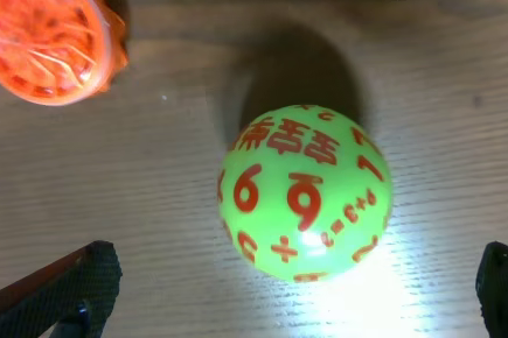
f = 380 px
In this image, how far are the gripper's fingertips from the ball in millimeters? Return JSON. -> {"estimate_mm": 28}
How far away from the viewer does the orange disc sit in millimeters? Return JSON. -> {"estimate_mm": 145}
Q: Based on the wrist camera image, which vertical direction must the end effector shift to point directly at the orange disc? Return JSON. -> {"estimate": "up"}
